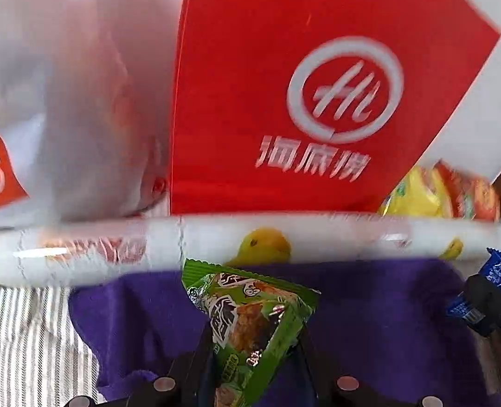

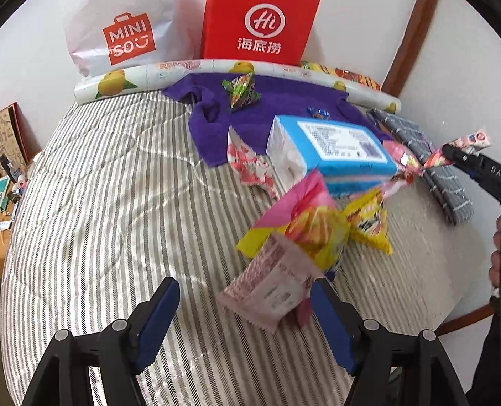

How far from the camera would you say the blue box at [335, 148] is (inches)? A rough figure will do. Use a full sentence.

The image puts the blue box at [335, 148] at a depth of 9 inches.

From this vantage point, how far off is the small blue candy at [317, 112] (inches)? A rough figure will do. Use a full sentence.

The small blue candy at [317, 112] appears at a camera distance of 15 inches.

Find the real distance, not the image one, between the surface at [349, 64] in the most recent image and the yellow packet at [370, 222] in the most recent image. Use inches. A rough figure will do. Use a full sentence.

The segment joining the surface at [349, 64] in the most recent image and the yellow packet at [370, 222] in the most recent image has a length of 26 inches.

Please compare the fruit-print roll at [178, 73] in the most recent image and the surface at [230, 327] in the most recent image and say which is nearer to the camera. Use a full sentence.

Between the fruit-print roll at [178, 73] in the most recent image and the surface at [230, 327] in the most recent image, the one that comes first in depth is the surface at [230, 327] in the most recent image.

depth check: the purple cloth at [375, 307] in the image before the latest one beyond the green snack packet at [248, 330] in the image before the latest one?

yes

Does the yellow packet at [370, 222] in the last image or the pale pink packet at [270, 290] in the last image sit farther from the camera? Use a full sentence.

Of the yellow packet at [370, 222] in the last image and the pale pink packet at [270, 290] in the last image, the more remote from the camera is the yellow packet.

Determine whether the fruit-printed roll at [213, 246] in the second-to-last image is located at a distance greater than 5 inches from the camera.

yes

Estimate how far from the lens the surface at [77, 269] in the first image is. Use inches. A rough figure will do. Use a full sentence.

The camera is separated from the surface at [77, 269] in the first image by 7 inches.

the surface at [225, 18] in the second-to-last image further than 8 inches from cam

no

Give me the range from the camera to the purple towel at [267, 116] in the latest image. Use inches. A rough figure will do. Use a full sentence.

By my estimate, the purple towel at [267, 116] in the latest image is 13 inches from the camera.

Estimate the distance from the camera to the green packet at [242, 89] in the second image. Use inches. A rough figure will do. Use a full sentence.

The depth of the green packet at [242, 89] in the second image is 12 inches.

